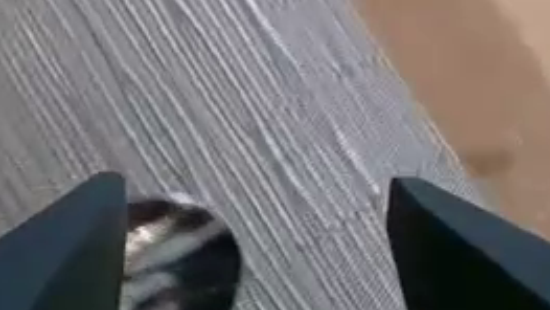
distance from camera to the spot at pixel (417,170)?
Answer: 176 millimeters.
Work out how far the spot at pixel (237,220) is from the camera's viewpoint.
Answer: 159 millimeters.
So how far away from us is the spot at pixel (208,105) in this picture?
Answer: 161 millimeters.
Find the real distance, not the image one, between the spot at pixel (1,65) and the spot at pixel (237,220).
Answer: 65 millimeters.
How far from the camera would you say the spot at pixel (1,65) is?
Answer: 148 millimeters.
